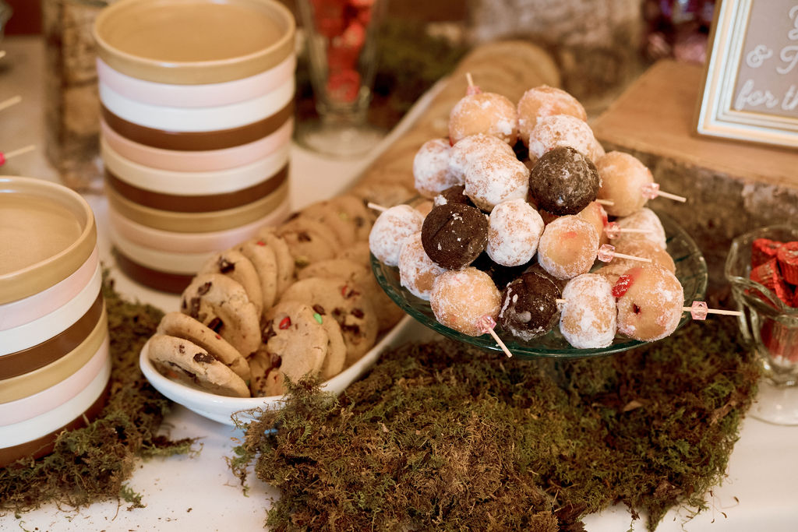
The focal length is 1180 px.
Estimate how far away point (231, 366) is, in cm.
73.2
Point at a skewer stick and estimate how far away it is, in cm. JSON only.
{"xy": [703, 311], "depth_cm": 69.1}
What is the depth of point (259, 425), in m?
0.715
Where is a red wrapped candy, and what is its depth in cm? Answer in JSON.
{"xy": [772, 280], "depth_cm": 76.1}
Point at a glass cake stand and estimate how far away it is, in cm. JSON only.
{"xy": [553, 337], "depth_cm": 71.2}
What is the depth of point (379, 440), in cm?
70.5
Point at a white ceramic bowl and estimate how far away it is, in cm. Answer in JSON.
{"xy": [239, 404], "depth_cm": 71.8}
